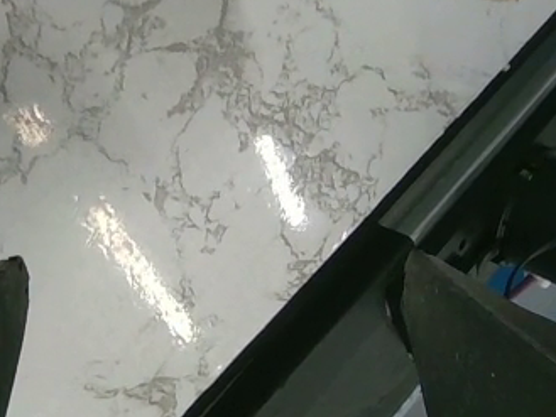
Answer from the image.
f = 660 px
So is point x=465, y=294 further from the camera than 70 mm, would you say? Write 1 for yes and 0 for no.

1

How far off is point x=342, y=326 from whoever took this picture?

313 mm

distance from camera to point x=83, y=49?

164 mm

